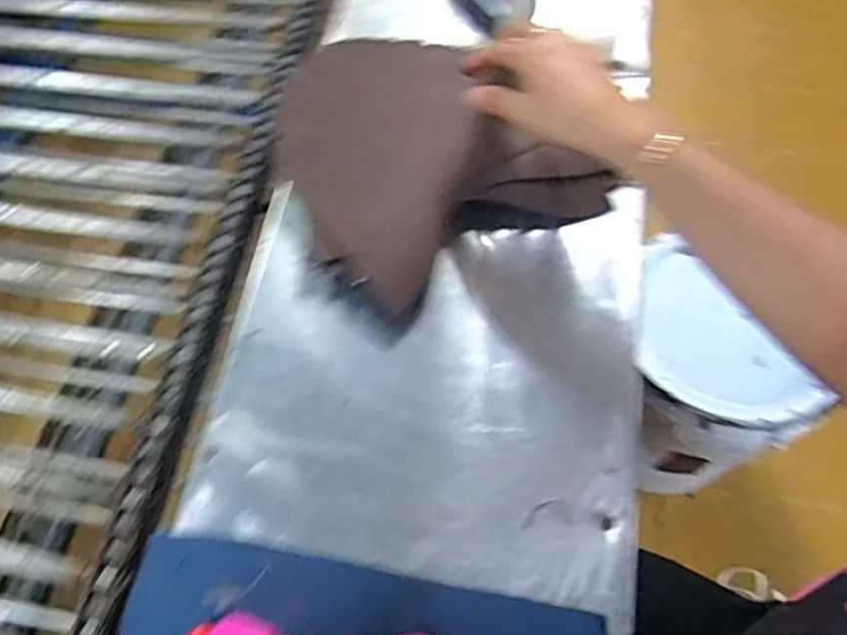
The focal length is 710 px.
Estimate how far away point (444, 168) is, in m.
0.582
